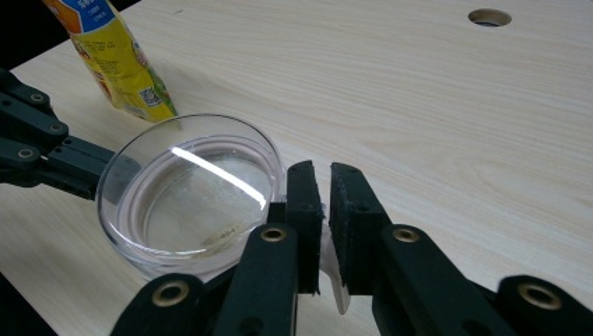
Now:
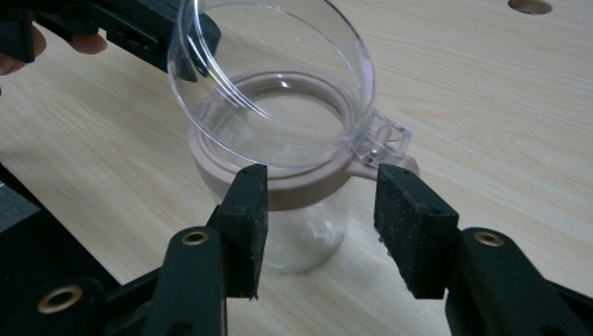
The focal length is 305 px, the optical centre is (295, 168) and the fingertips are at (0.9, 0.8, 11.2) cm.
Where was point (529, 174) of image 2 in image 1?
[489, 202]
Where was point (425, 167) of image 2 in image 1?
[386, 203]
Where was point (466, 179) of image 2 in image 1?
[427, 214]
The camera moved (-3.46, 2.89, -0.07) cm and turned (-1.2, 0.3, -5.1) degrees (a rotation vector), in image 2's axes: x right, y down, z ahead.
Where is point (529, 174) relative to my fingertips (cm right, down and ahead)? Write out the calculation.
In image 1: (489, 202)
Lens distortion: small
With the camera's turn undone = (489, 202) rotated by (1.2, -0.3, 5.1) degrees = (483, 212)
Disparity in x = 483 - 529 = -46 px
Pixels from centre = 483 - 295 = 188 px
Depth = (focal length × move right - pixels from centre × move ahead) / disparity = (305 × (-3.46) - 188 × (-0.07)) / (-46) = (-1055.3 - (-13.16)) / (-46) = -1042.14 / (-46) = 22.7 cm
Right of the camera ≈ 17.6 cm
Down from the camera ≈ 0.4 cm
Offset = (right, down, depth) - fingertips = (17.6, 0.4, 22.7) - (0.9, 0.8, 11.2) = (16.7, -0.4, 11.5) cm
Between the fingers? no
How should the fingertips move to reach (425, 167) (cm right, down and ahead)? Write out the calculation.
In image 1: (386, 203)
Lens distortion: small
With the camera's turn undone = (386, 203) rotated by (1.2, -0.3, 5.1) degrees = (381, 204)
Disparity in x = 381 - 425 = -44 px
Pixels from centre = 381 - 295 = 86 px
Depth = (focal length × move right - pixels from centre × move ahead) / disparity = (305 × (-3.46) - 86 × (-0.07)) / (-44) = (-1055.3 - (-6.02)) / (-44) = -1049.28 / (-44) = 23.8 cm
Right of the camera = (x - centre x) × depth / focal length = (425 - 295) × 23.8 / 305 = 10.1 cm
Down from the camera = (y - centre y) × depth / focal length = (167 - 168) × 23.8 / 305 = -0.1 cm
Offset = (right, down, depth) - fingertips = (10.1, -0.1, 23.8) - (0.9, 0.8, 11.2) = (9.2, -0.9, 12.6) cm
Between the fingers? no
